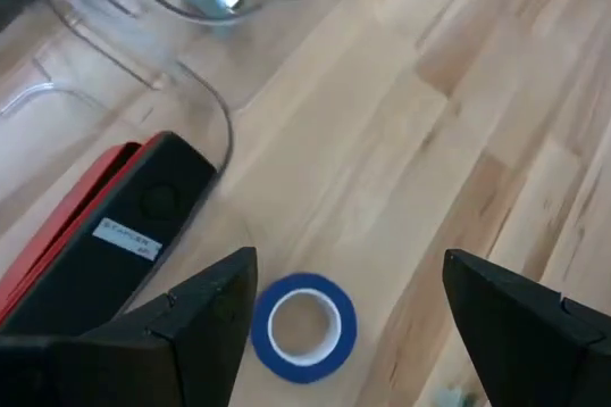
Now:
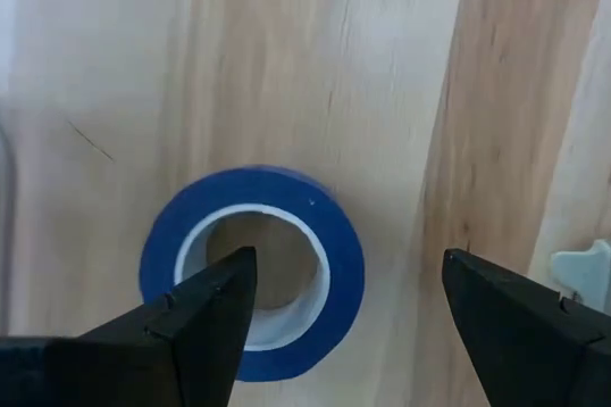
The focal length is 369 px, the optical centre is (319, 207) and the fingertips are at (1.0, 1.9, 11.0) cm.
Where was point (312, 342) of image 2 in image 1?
[325, 365]
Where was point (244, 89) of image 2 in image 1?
[326, 243]
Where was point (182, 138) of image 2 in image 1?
[289, 252]
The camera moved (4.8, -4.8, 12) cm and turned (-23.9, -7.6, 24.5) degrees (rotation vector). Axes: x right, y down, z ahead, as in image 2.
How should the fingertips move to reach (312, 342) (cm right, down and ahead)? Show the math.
Same point in image 1: (325, 365)
Lens distortion: small
With the camera's turn undone = (325, 365) rotated by (23.9, 7.6, -24.5) degrees = (401, 182)
Disparity in y = 182 - 342 = -160 px
Pixels from centre = 182 - 207 = -25 px
Depth = (focal length · move down - pixels from centre · move ahead) / disparity = (369 · (-4.8) - (-25) · 12) / (-160) = (-1771.2 - (-300)) / (-160) = -1471.2 / (-160) = 9.2 cm
Right of the camera = (x - centre x) · depth / focal length = (312 - 319) · 9.2 / 369 = -0.2 cm
Down from the camera = (y - centre y) · depth / focal length = (342 - 207) · 9.2 / 369 = 3.4 cm
From the fingertips = (right, down, depth) - fingertips = (-0.2, 3.4, 9.2) - (1.0, 1.9, 11.0) = (-1.2, 1.5, -1.8) cm
Is that point where the fingertips would close? yes
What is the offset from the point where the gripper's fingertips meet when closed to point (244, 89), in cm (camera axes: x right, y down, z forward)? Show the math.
Same point in image 1: (326, 243)
Lens distortion: small
With the camera's turn undone = (326, 243) rotated by (23.9, 7.6, -24.5) degrees = (357, 71)
Disparity in x = 357 - 244 = 113 px
Pixels from centre = 357 - 319 = 38 px
Depth = (focal length · move right - pixels from centre · move ahead) / disparity = (369 · 4.8 - 38 · 12) / 113 = (1771.2 - 456) / 113 = 1315.2 / 113 = 11.6 cm
Right of the camera = (x - centre x) · depth / focal length = (244 - 319) · 11.6 / 369 = -2.4 cm
Down from the camera = (y - centre y) · depth / focal length = (89 - 207) · 11.6 / 369 = -3.7 cm
From the fingertips = (right, down, depth) - fingertips = (-2.4, -3.7, 11.6) - (1.0, 1.9, 11.0) = (-3.4, -5.6, 0.6) cm
Is that point where the fingertips would close? no
